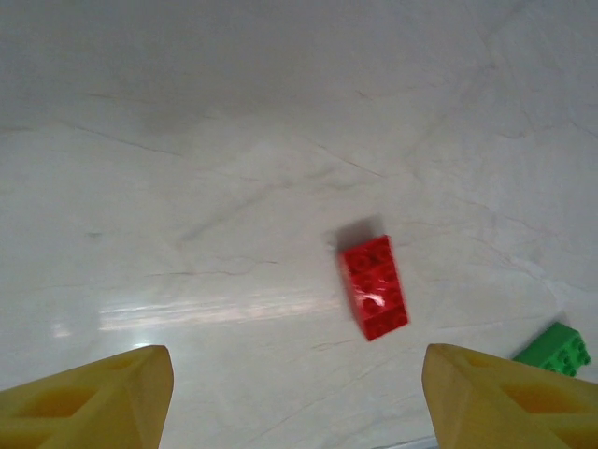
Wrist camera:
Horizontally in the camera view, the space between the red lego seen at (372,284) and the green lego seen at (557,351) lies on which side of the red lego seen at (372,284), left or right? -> right
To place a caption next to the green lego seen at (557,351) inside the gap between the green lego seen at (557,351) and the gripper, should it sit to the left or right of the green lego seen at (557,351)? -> left
